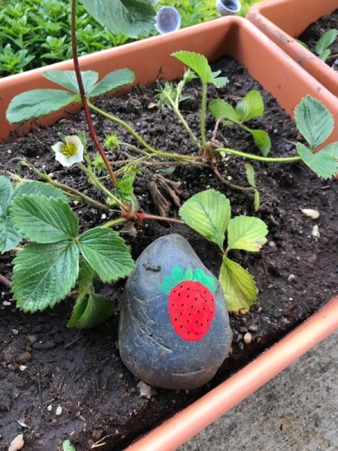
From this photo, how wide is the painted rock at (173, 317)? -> 8.5 cm
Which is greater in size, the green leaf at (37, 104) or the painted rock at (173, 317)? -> The painted rock
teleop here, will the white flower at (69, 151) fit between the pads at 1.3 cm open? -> No
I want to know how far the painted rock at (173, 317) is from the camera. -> 54.1 cm
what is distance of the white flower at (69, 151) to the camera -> 57.5 cm
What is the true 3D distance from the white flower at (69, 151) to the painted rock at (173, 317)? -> 16.4 cm
